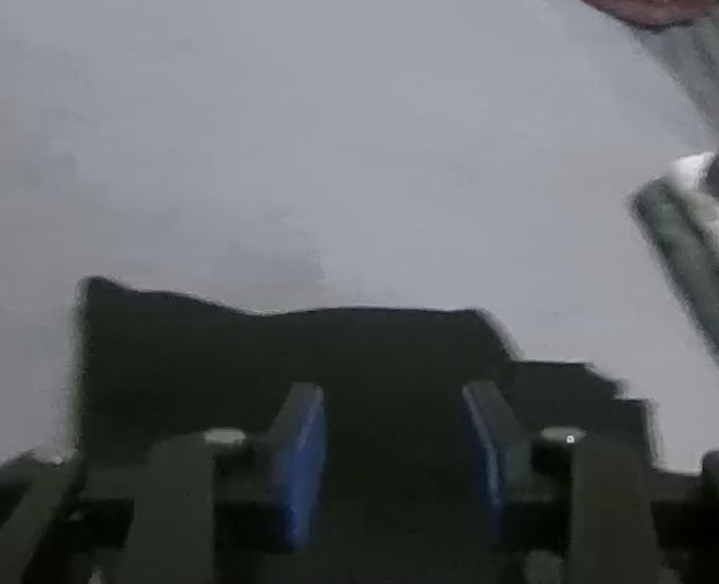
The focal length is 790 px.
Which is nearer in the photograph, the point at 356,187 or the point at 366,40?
the point at 356,187

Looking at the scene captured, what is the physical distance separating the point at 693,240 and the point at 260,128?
1.158 ft

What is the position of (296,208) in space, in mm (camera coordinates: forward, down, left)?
(321, -34, 26)

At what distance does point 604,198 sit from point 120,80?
379 millimetres

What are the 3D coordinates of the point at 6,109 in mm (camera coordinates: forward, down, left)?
(248, -60, 122)

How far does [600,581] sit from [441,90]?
451mm

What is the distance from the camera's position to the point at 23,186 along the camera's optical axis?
0.23 metres

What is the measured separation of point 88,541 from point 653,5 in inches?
44.61

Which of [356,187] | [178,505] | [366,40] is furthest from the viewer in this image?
[366,40]

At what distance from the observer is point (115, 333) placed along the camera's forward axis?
222 mm

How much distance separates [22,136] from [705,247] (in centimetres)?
46.7

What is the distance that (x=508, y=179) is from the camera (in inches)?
18.52

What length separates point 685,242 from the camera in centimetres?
54.5

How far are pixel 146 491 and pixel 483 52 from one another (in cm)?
55.9

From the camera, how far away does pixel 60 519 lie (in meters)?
0.08

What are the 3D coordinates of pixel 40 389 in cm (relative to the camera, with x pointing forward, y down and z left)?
(19.9, 2.7, 8.5)

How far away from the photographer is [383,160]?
38.9cm

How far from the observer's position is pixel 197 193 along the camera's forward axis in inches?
11.31

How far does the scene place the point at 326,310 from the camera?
288 millimetres

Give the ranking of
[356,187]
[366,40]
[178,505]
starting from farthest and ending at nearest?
[366,40]
[356,187]
[178,505]

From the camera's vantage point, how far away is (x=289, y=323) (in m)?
0.27
